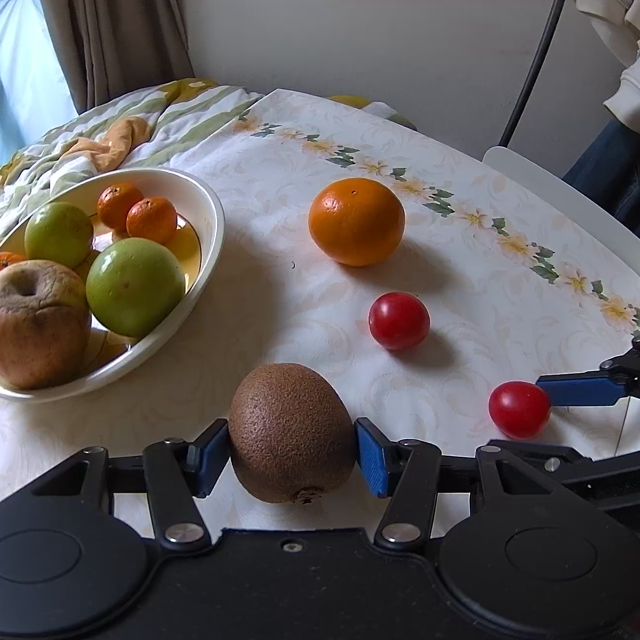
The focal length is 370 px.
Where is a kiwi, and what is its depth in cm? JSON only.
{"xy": [291, 427], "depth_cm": 12.6}
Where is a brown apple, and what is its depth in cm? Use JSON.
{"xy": [31, 316], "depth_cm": 13.7}
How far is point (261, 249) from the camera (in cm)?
23.6
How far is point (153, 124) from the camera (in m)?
0.73
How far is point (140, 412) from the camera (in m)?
0.18
